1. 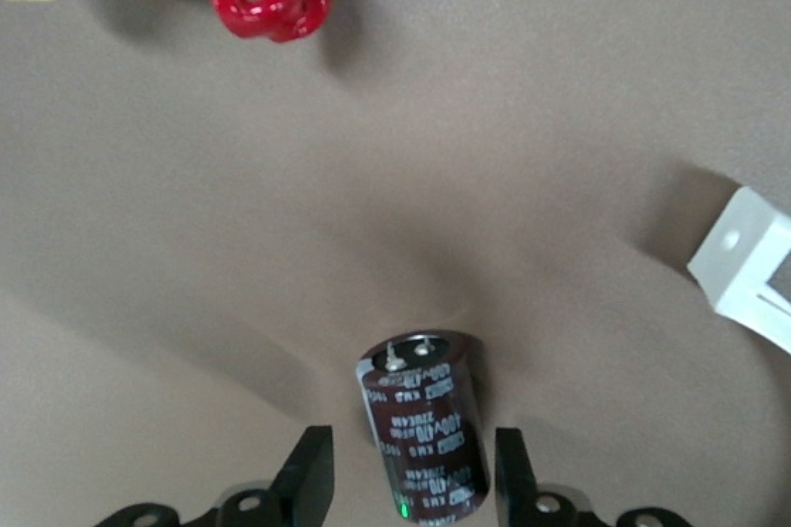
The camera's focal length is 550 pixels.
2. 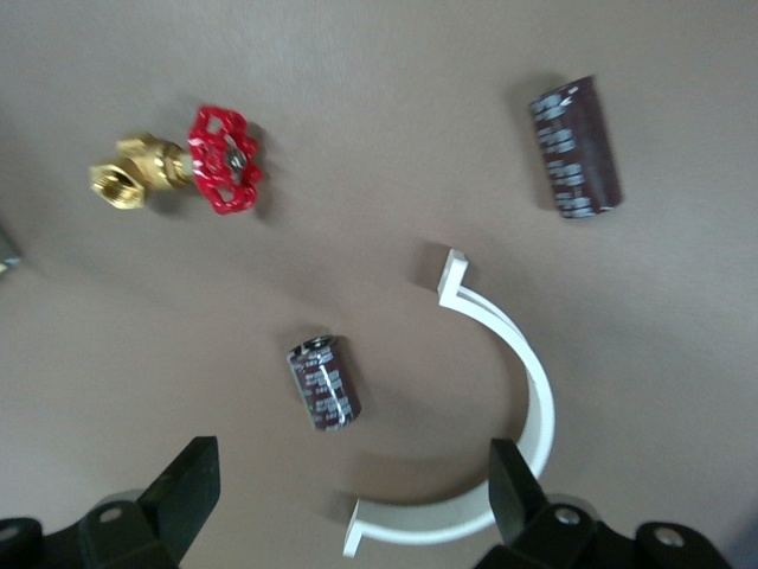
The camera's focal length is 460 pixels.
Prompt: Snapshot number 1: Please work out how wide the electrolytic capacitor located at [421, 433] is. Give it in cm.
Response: 2.9 centimetres

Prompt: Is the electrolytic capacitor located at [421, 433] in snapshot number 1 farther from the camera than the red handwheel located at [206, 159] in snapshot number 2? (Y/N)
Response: N

